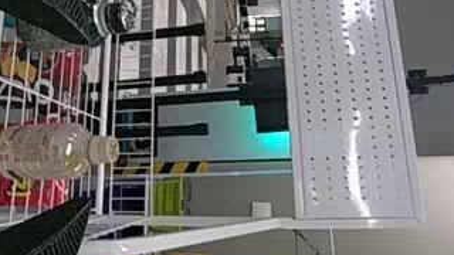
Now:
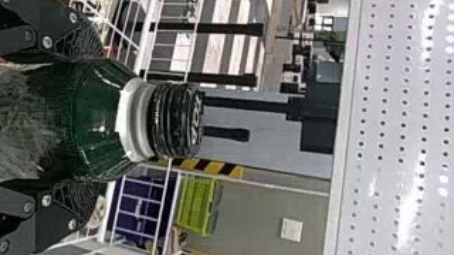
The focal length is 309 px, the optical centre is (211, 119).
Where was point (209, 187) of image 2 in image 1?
[178, 188]
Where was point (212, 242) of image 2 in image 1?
hidden
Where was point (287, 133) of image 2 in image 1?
[242, 119]
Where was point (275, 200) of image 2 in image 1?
[242, 187]
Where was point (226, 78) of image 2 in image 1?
[175, 79]
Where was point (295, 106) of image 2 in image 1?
[246, 92]
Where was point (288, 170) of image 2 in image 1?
[249, 157]
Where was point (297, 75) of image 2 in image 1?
[241, 76]
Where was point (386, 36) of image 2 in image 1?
[310, 0]
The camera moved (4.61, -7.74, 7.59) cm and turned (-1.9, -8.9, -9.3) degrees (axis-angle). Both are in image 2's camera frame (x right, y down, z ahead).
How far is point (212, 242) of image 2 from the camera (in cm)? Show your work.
Match in image 1: hidden, so can't triangulate
Depth by eye ≈ 207.1 cm
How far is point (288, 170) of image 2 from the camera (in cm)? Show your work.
Match in image 1: (249, 157)
Lens distortion: small
Corrected for the turn = (249, 157) rotated by (1.9, 8.9, 9.3) degrees = (293, 157)
Disparity in y = 157 - 170 = -13 px
Pixels from centre = 157 - 119 = 38 px
Depth = (focal length · move down - pixels from centre · move ahead) / disparity = (309 · (-7.74) - 38 · 7.59) / (-13) = (-2391.66 - 288.42) / (-13) = -2680.08 / (-13) = 206.2 cm
